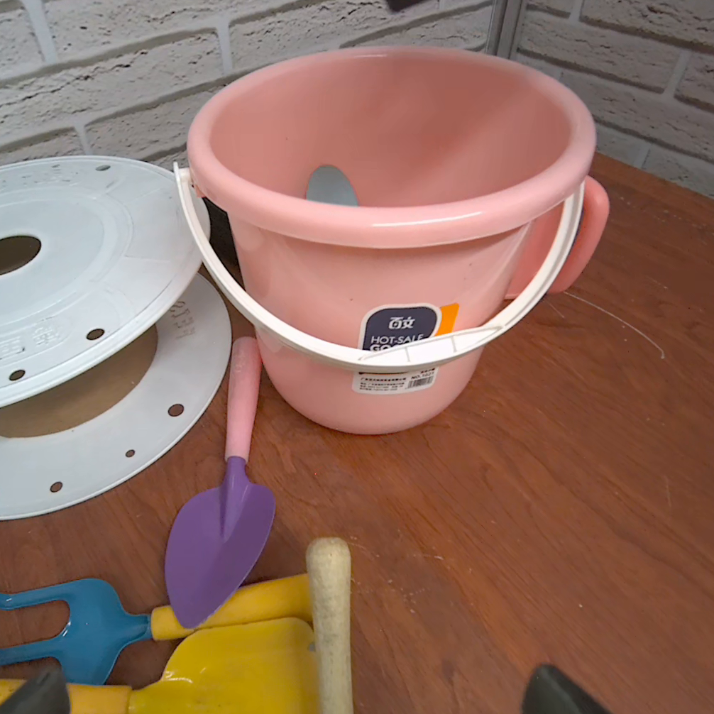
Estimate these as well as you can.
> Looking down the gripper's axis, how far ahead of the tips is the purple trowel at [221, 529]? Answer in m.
0.18 metres
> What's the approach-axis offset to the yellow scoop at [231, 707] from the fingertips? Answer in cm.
9 centimetres
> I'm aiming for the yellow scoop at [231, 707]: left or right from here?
left
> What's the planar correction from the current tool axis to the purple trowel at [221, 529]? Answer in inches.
left by 2 inches, down by 4 inches
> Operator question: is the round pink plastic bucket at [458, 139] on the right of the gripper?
yes
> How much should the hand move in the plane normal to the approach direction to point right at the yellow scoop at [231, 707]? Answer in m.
left by 0.03 metres, down by 0.15 metres
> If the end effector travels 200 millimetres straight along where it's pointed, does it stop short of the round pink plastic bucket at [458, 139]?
yes
